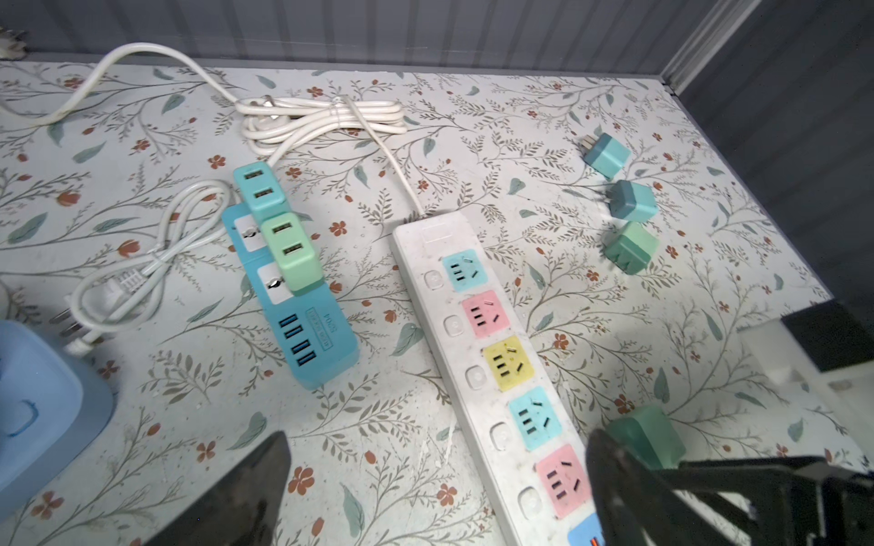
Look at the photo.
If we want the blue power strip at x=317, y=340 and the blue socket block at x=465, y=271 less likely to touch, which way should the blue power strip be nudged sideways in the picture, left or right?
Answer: Left
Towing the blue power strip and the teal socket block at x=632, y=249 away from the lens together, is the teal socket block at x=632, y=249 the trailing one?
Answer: No
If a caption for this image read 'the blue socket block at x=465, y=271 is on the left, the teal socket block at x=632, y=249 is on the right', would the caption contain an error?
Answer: No
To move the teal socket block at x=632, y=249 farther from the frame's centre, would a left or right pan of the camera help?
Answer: Left
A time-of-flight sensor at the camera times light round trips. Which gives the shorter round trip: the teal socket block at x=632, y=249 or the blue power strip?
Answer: The blue power strip
